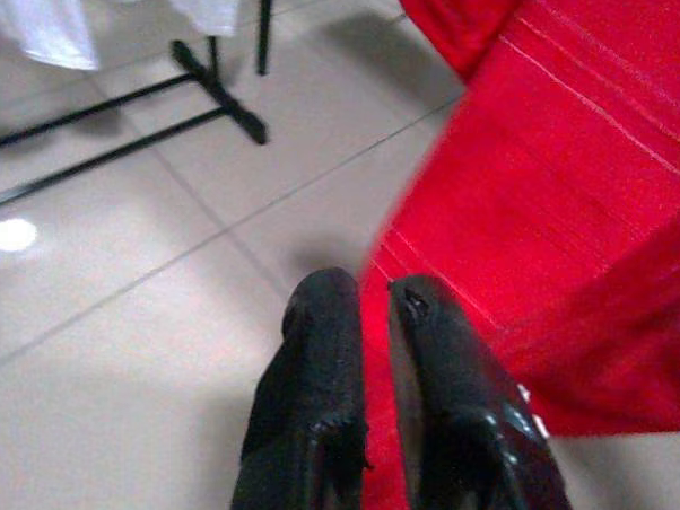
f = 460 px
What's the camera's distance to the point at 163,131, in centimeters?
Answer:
90.0 cm
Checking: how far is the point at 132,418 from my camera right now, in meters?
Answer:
0.622 m
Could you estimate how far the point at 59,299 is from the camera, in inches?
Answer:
27.6 in
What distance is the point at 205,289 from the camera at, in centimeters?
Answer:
74.8 cm
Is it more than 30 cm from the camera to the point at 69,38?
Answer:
yes
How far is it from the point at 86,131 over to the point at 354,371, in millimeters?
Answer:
984 mm
